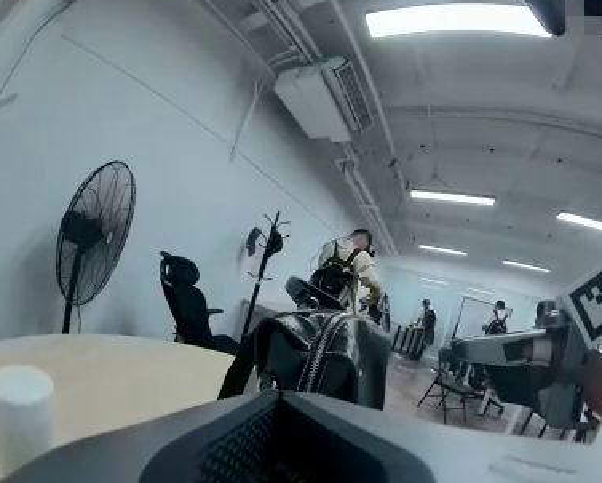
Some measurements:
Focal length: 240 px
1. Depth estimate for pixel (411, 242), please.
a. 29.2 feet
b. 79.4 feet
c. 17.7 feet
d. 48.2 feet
c
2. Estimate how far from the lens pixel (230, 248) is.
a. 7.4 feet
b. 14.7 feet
a
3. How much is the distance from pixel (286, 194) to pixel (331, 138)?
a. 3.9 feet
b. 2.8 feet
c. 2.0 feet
b
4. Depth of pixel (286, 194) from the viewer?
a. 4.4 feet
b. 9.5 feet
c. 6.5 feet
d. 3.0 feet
b
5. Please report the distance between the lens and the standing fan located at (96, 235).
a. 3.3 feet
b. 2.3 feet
a
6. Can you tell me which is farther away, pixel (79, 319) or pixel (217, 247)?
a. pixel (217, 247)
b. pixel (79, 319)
a
